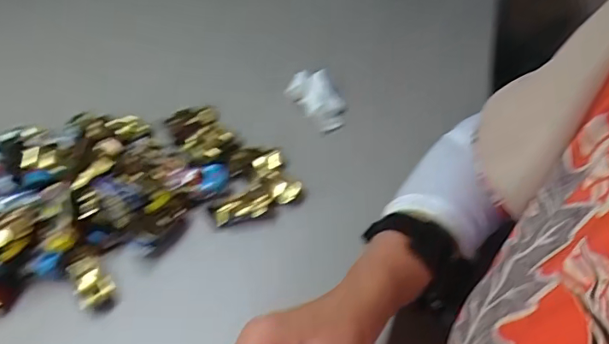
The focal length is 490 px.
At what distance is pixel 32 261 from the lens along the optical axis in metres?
0.446

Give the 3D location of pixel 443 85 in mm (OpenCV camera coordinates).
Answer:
(265, -165, 933)

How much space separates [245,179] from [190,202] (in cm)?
6.3

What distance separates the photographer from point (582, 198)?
257mm

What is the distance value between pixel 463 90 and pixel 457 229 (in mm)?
631

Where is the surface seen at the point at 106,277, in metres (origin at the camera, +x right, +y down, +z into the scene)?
(-0.182, 0.097, 0.451)

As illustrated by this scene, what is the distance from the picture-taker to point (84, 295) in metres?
0.444

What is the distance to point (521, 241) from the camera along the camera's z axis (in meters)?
0.315

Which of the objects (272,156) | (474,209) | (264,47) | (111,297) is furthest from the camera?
(264,47)

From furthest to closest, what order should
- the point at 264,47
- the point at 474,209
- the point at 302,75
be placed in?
the point at 264,47, the point at 302,75, the point at 474,209

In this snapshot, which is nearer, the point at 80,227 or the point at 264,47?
the point at 80,227

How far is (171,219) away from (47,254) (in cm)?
11.5

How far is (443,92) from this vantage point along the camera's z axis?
942 mm

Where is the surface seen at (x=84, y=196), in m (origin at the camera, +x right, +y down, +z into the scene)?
(-0.217, 0.024, 0.482)

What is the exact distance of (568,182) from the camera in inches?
10.93

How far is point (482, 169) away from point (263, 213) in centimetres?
21.2

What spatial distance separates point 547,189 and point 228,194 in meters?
0.320

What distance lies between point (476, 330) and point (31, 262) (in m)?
0.384

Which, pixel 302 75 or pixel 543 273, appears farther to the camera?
pixel 302 75

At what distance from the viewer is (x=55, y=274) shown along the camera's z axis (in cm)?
45.0

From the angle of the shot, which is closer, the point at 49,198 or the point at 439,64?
the point at 49,198

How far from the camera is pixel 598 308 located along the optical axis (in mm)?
218

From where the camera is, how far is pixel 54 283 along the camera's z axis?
17.62 inches
